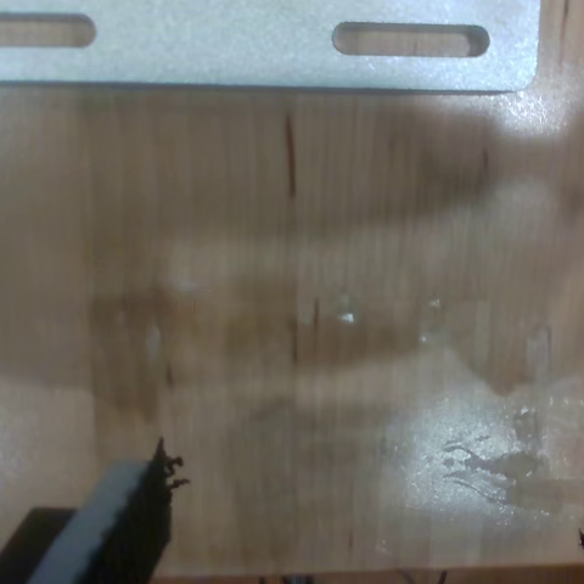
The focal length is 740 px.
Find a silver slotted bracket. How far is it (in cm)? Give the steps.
Location: (257, 43)
Edges: (90, 45), (537, 45)
Span in the image = 537 - 90 = 447 px
True span: about 8.8 cm
Distance from the camera = focal length * true span / span in the image = 740 * 8.8 / 447 = 14.6 cm
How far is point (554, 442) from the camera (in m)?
0.18
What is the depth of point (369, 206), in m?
0.16
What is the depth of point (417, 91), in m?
0.15
